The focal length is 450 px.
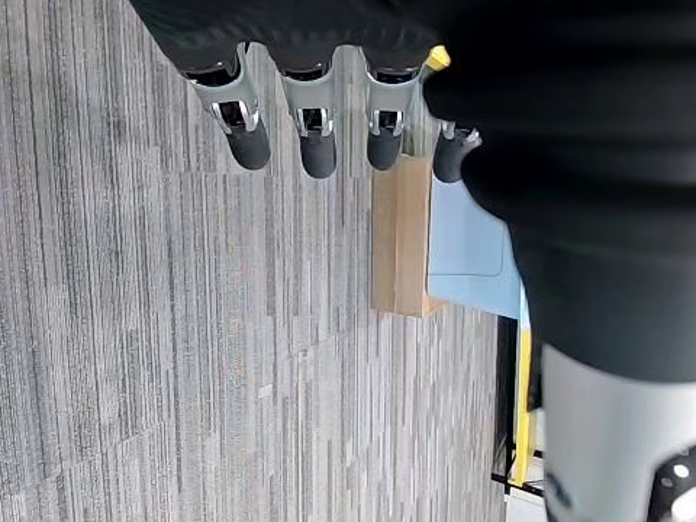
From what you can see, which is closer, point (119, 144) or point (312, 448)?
point (119, 144)

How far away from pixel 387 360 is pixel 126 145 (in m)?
0.88

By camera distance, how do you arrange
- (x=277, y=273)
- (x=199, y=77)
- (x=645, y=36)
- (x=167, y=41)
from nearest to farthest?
(x=645, y=36) → (x=167, y=41) → (x=199, y=77) → (x=277, y=273)

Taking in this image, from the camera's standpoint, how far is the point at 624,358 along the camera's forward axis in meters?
0.06

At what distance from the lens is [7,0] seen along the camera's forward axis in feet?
1.54

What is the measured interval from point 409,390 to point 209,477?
2.461 feet

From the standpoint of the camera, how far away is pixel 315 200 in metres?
0.92

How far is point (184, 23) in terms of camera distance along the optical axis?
0.09m

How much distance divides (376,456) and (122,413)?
814 millimetres

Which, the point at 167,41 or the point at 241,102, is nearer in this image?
the point at 167,41

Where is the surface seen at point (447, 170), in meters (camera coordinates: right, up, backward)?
(0.041, 0.037, -0.186)

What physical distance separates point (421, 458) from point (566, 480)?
1.60m

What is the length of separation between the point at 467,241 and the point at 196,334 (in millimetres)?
649

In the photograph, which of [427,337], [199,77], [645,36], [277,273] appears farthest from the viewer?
[427,337]

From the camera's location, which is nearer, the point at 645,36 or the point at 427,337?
the point at 645,36

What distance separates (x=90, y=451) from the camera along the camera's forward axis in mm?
595

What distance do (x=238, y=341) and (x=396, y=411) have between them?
0.71 m

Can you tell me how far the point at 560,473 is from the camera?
0.245 ft

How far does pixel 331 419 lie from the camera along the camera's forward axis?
1050 millimetres

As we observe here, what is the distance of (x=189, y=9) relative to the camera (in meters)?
0.08

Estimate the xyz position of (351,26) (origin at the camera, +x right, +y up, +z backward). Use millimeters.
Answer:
(1, 45, -87)

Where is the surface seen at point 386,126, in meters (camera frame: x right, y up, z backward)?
(0.014, 0.050, -0.169)

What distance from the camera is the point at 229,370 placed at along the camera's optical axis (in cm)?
78.1
